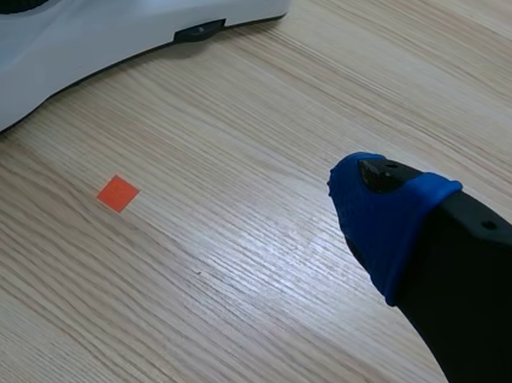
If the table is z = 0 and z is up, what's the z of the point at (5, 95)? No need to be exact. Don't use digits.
Four centimetres.
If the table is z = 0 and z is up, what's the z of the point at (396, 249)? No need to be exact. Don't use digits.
Nineteen centimetres.
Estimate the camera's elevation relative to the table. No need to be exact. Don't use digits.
Twenty-eight centimetres.
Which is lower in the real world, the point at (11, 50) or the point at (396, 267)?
The point at (11, 50).
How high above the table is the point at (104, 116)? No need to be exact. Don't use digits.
Zero centimetres.
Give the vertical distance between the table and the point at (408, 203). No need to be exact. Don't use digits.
Twenty centimetres.
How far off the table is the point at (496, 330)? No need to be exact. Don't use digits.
Twenty-one centimetres.
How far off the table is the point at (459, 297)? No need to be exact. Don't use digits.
Twenty centimetres.
